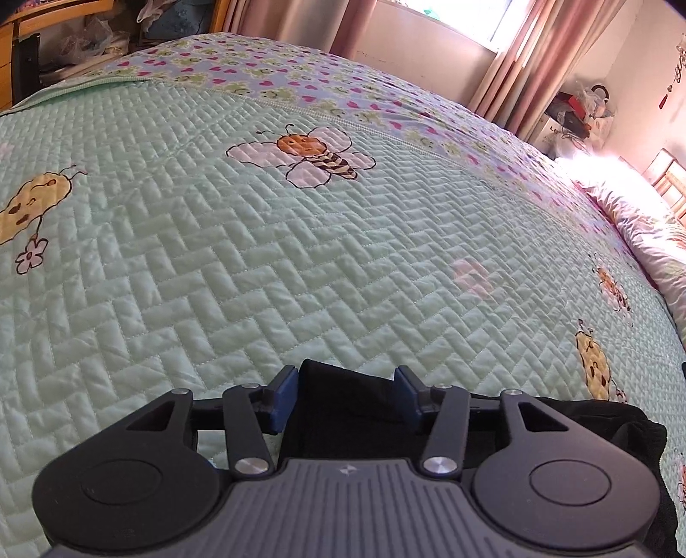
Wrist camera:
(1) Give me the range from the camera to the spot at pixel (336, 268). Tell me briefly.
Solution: The spot at pixel (336, 268) sits 238 mm from the camera.
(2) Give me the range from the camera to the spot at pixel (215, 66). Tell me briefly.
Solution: The spot at pixel (215, 66) sits 510 mm from the camera.
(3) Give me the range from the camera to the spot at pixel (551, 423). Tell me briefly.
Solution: The spot at pixel (551, 423) sits 71 mm from the camera.
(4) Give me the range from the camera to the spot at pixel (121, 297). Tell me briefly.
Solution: The spot at pixel (121, 297) sits 160 mm from the camera.
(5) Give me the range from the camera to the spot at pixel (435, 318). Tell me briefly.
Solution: The spot at pixel (435, 318) sits 239 mm from the camera.
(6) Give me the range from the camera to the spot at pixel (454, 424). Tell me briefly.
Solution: The spot at pixel (454, 424) sits 75 mm from the camera.
